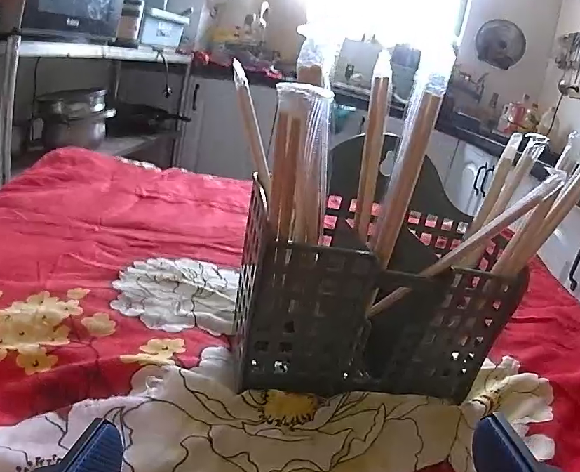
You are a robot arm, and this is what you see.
[request] Is pixel (x=186, y=18) at less than 3 m from the camera?
a. No b. Yes
[reply] b.
[request] How far is pixel (x=34, y=106) from me, looking through this camera?
a. 0.56 m b. 1.17 m
[reply] b.
[request] Straight-line distance, pixel (x=360, y=231) to pixel (x=190, y=164)?
a. 1.25 m b. 1.88 m c. 2.84 m d. 0.83 m
[reply] b.
[request] Checking: how far is pixel (x=34, y=106) from pixel (x=516, y=385)?
a. 2.35 m b. 1.42 m
[reply] b.
